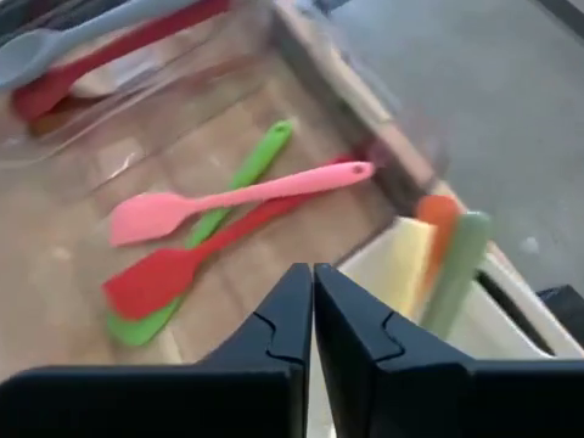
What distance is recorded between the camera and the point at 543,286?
1.05m

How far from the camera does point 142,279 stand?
286mm

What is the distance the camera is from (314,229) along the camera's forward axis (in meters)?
0.30

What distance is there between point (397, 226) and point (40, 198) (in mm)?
305

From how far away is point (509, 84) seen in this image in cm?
126.0

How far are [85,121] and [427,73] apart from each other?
1.20m

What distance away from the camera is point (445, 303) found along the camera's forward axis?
7.87 inches

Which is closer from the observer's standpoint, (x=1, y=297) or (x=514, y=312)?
(x=514, y=312)

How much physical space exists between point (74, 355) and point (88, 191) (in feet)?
0.44

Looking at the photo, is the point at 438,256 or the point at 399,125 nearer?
the point at 438,256

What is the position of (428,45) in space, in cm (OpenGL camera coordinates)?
(46.1, 58.5, -133.8)

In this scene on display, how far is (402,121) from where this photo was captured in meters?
0.31

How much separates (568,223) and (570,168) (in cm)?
16.9

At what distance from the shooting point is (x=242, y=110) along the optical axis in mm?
342

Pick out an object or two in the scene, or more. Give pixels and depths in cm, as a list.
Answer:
- green utensil (451, 254): 19.7 cm
- pink spatula (234, 202): 29.6 cm

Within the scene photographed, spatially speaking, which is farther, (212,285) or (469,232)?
(212,285)

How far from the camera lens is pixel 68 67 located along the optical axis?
1.045ft

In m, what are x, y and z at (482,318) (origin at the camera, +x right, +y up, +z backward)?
(0.108, -0.056, -0.228)
